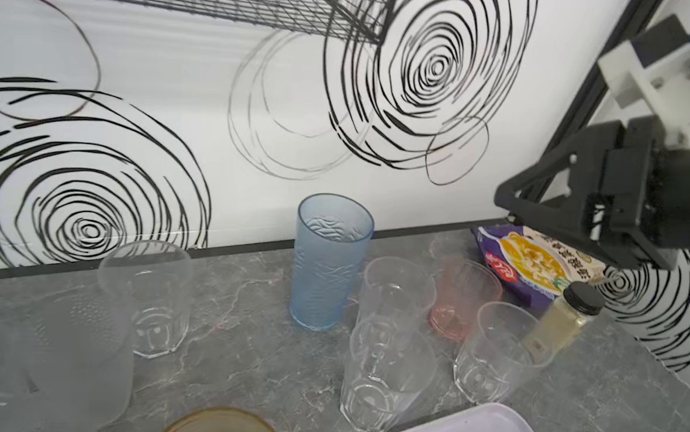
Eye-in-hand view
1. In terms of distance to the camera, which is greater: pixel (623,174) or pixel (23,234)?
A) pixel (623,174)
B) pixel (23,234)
B
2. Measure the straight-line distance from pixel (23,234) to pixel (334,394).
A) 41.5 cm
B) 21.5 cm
A
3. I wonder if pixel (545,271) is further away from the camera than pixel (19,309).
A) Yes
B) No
A
